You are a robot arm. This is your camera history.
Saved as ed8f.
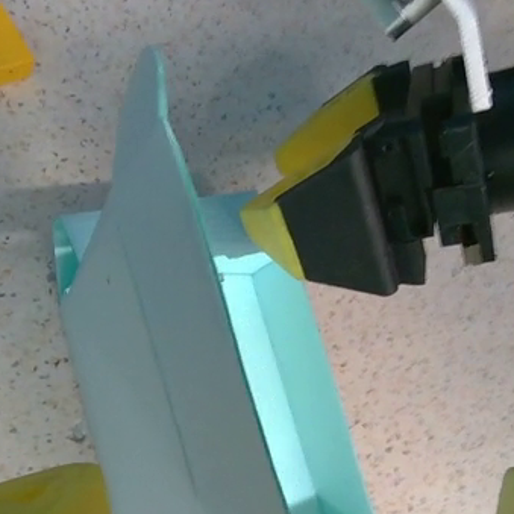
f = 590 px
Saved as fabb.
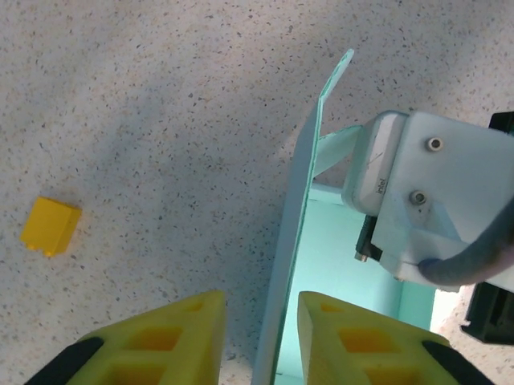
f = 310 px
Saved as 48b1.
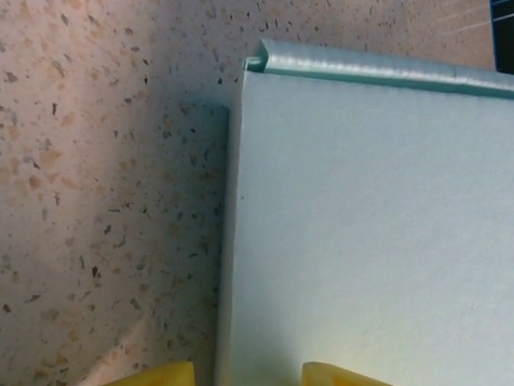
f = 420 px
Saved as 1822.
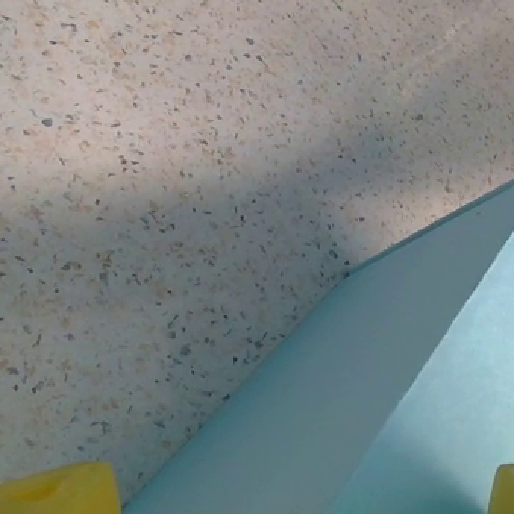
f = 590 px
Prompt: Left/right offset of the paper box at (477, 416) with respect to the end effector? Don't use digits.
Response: Right three centimetres.

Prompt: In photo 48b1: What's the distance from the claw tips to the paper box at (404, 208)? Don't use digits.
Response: Six centimetres.

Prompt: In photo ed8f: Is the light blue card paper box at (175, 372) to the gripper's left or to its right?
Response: Left.

